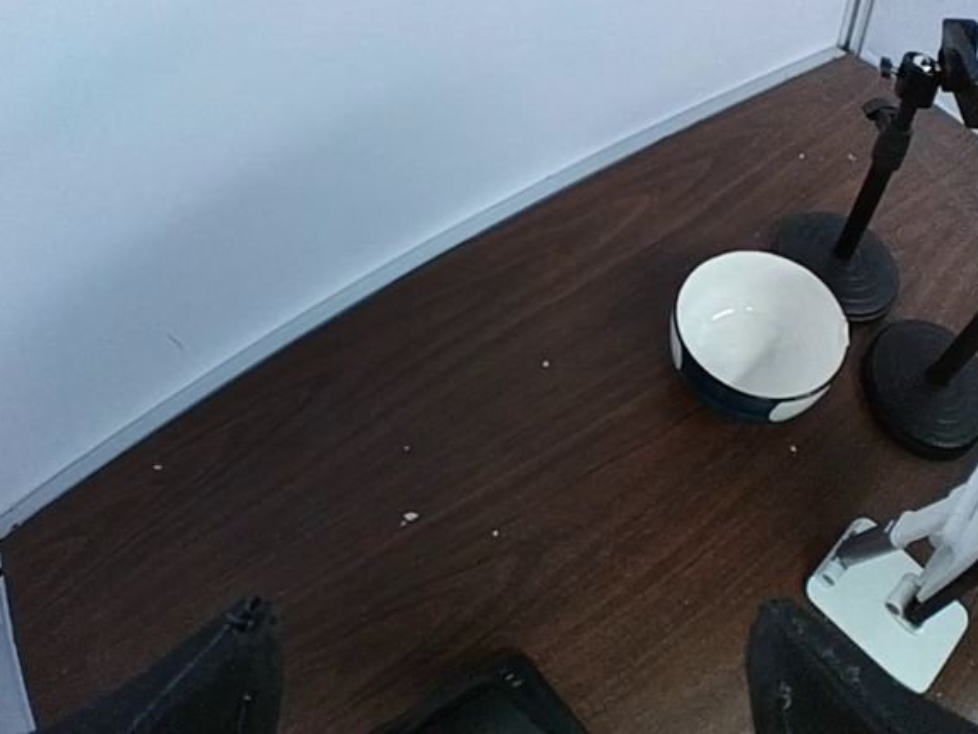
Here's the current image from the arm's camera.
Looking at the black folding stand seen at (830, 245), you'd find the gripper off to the left in this shot.
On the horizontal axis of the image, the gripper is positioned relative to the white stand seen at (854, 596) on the left.
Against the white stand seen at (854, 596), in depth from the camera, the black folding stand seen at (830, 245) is farther.
